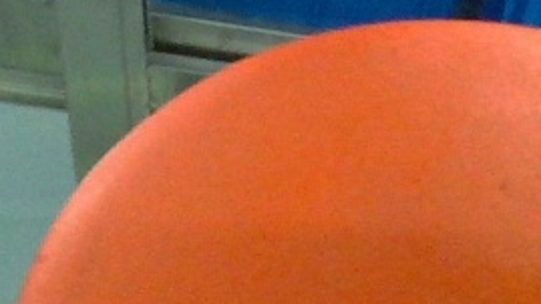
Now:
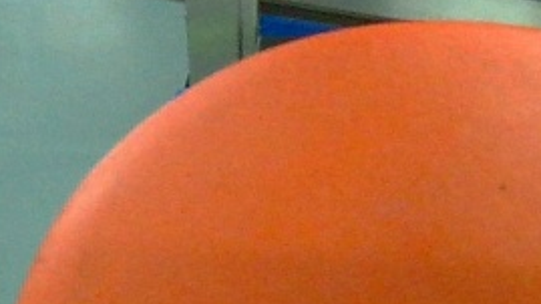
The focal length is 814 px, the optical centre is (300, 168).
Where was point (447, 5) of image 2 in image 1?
hidden
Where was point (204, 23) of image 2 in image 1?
[89, 139]
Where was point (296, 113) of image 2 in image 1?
moved
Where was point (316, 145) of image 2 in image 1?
moved
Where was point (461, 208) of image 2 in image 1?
moved
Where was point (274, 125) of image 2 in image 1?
moved
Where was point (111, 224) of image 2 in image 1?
on the gripper
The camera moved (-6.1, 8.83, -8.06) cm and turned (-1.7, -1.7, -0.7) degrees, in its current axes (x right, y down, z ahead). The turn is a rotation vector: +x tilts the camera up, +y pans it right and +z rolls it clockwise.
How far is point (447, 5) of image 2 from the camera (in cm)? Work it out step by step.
In image 1: hidden, so can't triangulate
Depth by eye ≈ 74.1 cm
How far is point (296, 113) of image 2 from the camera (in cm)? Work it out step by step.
In image 1: it moved, so can't triangulate
Depth by eye ≈ 8.3 cm
